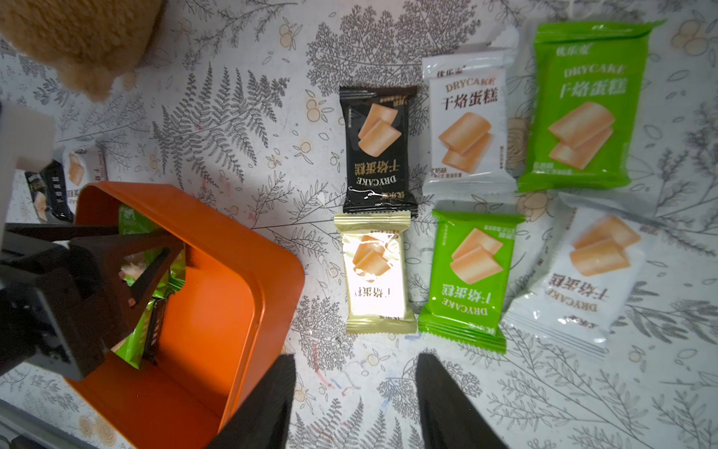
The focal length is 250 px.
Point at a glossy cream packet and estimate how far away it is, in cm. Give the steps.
Pixel: (372, 239)
Edges: (372, 213), (378, 332)
Size in pixels = √((378 - 372)² + (332 - 213)²) = 119 px
Real size ≈ 8.1 cm
Depth = focal length · real size / size in pixels = 250 · 8.1 / 119 = 17.0 cm
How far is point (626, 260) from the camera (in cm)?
13.5
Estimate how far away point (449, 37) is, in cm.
16.3
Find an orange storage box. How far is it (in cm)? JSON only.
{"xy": [168, 404], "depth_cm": 24.5}
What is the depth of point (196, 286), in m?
0.248
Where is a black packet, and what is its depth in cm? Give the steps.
Pixel: (377, 175)
Edges: (346, 152), (408, 151)
Size in pixels = √((408 - 346)² + (152 - 151)²) = 62 px
Real size ≈ 4.2 cm
Depth = focal length · real size / size in pixels = 250 · 4.2 / 62 = 16.9 cm
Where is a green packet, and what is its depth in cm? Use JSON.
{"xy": [589, 55], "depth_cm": 13.1}
